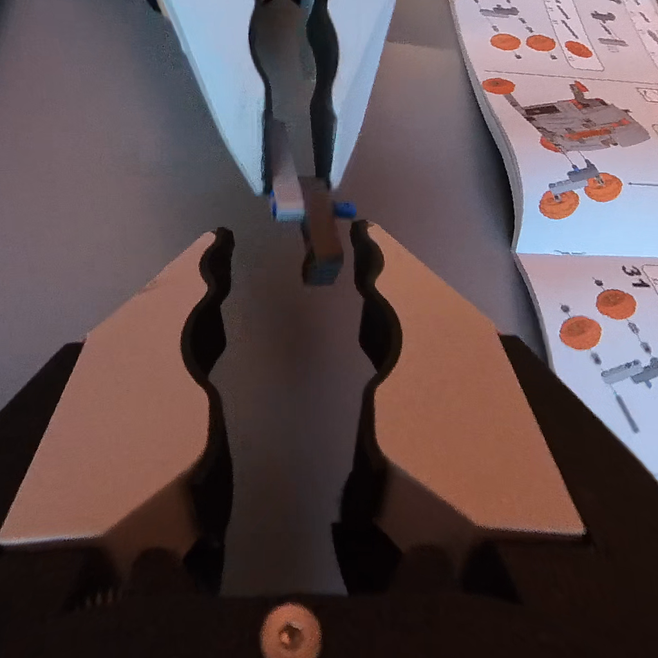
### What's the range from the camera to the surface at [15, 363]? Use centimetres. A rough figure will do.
~16cm

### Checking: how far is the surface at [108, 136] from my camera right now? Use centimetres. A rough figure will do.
~19cm

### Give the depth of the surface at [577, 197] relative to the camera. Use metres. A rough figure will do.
~0.21m

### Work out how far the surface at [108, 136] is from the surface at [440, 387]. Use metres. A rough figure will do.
~0.17m

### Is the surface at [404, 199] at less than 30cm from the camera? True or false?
true

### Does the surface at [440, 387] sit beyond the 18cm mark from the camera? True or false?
false

